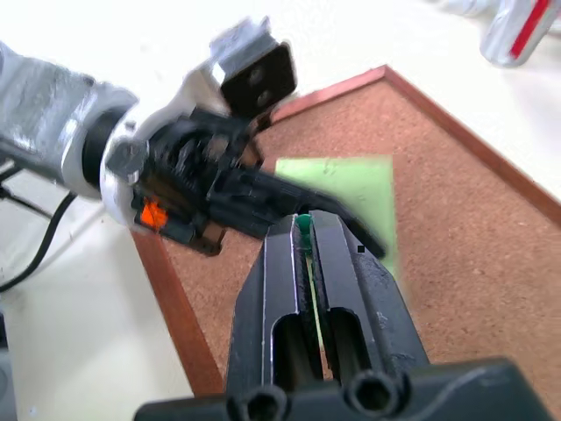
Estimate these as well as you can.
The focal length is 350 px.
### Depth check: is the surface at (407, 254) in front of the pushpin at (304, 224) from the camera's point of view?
No.

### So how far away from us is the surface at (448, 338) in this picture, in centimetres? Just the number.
21.5

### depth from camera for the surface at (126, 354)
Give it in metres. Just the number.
0.214

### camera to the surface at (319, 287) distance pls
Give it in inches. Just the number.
2.8

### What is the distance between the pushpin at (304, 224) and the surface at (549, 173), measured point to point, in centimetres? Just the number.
29.7

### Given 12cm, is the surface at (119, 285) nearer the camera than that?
No.

